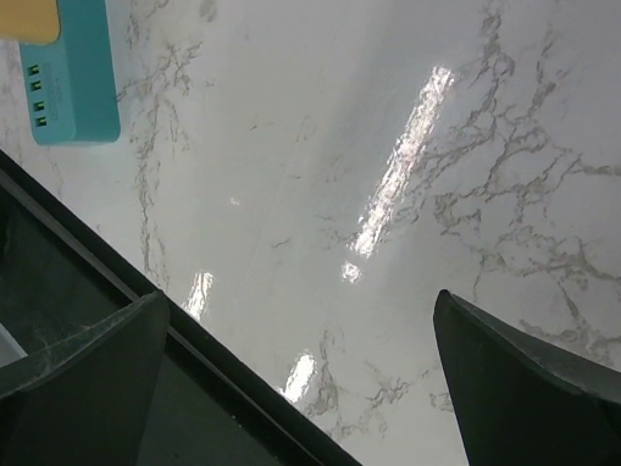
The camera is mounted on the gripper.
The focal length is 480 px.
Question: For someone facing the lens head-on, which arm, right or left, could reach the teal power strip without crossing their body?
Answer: Right

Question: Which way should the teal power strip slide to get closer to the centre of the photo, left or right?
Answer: Right

